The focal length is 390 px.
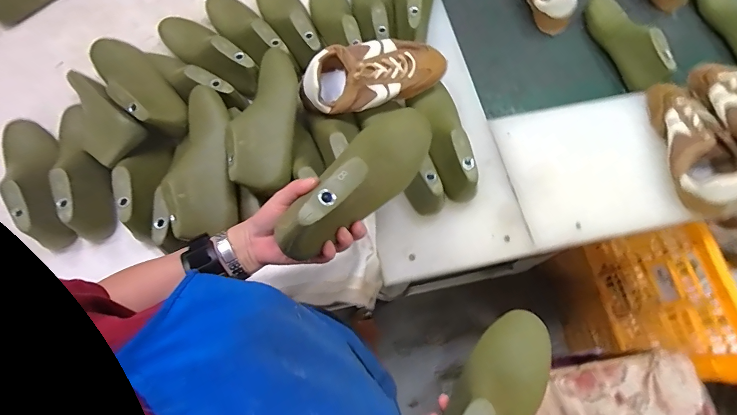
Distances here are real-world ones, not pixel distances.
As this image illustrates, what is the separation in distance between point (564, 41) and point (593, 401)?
0.712 meters

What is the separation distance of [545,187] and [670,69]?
324 millimetres

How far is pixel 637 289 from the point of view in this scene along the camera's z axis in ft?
3.189

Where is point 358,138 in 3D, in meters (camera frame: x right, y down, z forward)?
(-0.012, -0.080, 0.454)

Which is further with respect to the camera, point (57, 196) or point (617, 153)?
point (617, 153)

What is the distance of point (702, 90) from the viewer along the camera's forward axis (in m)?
0.682

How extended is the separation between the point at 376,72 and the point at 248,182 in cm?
26.6

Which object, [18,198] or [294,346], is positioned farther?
[18,198]

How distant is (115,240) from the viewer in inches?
24.13

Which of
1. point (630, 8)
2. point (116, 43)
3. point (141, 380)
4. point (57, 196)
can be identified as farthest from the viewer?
point (630, 8)

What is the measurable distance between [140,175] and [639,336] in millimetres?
1170

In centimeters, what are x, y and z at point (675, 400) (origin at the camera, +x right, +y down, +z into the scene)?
(53.9, 34.0, 70.8)

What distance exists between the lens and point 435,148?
0.600 meters

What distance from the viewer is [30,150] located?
2.080 ft

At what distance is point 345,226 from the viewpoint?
0.409 m

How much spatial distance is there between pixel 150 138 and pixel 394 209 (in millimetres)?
397

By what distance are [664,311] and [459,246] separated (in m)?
0.604

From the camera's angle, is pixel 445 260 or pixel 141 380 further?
pixel 445 260

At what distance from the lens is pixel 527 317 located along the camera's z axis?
1.553 feet

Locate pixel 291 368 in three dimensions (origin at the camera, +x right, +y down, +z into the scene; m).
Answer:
(-0.052, 0.107, 0.260)

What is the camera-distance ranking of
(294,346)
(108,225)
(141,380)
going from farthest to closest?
(108,225) > (294,346) > (141,380)

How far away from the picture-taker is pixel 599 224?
0.641m

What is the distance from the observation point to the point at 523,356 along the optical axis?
0.440 metres
